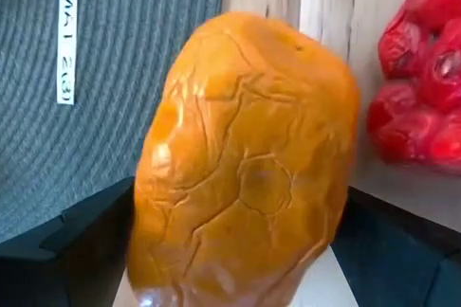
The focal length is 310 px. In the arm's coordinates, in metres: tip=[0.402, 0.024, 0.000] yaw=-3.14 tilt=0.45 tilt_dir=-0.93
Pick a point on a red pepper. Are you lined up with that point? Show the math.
Red pepper: at (443, 69)
Going straight down, the gripper lands at: (236, 193)
Error right in the picture ~ 0.054 m
Error up in the picture ~ 0.035 m
Picture right, in the arm's axes = (cos(yaw), sin(yaw)) = (cos(-3.14), sin(-3.14)) = (-1.000, -0.002)
Picture up, in the arm's axes = (-sin(yaw), cos(yaw)) = (0.002, -1.000)
Move = error right * picture right + error up * picture up = 0.054 * (-1.000, -0.002) + 0.035 * (0.002, -1.000) = (-0.054, -0.035) m
Goal = tip + move = (0.402, 0.024) + (-0.054, -0.035) = (0.348, -0.011) m
Distance to move = sqrt((-0.054)**2 + (-0.035)**2) = 0.064 m
Lined up (within 0.02 m)? 0.064 >= 0.02, so no
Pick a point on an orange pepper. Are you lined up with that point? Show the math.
Orange pepper: at (244, 146)
Going straight down, the gripper lands at: (236, 193)
Error right in the picture ~ 0.010 m
Error up in the picture ~ 0.017 m
Picture right, in the arm's axes = (cos(yaw), sin(yaw)) = (cos(-3.14), sin(-3.14)) = (-1.000, -0.002)
Picture up, in the arm's axes = (-sin(yaw), cos(yaw)) = (0.002, -1.000)
Move = error right * picture right + error up * picture up = 0.010 * (-1.000, -0.002) + 0.017 * (0.002, -1.000) = (-0.010, -0.017) m
Goal = tip + move = (0.402, 0.024) + (-0.010, -0.017) = (0.392, 0.007) m
Distance to move = sqrt((-0.010)**2 + (-0.017)**2) = 0.01972 m
Lined up (within 0.02 m)? 0.01972 < 0.02, so yes
